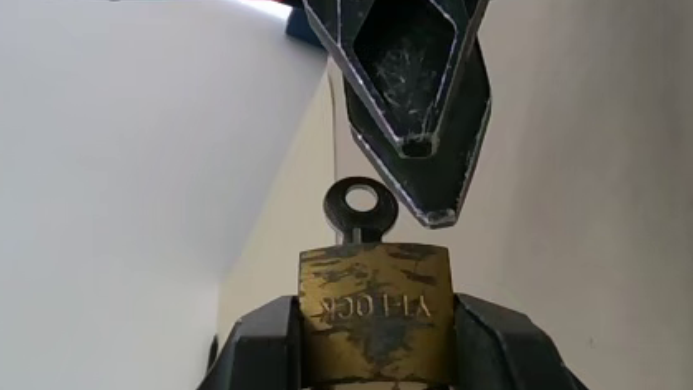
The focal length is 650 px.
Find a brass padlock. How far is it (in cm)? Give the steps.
Location: (374, 299)
Edge pixels: (300, 291), (452, 291)
Size in pixels = 452 - 300 = 152 px
Real size ≈ 2.3 cm
Distance = focal length × real size / size in pixels = 650 × 2.3 / 152 = 9.8 cm
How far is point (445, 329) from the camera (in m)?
0.095
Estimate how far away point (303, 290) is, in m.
0.099
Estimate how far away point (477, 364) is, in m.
0.085
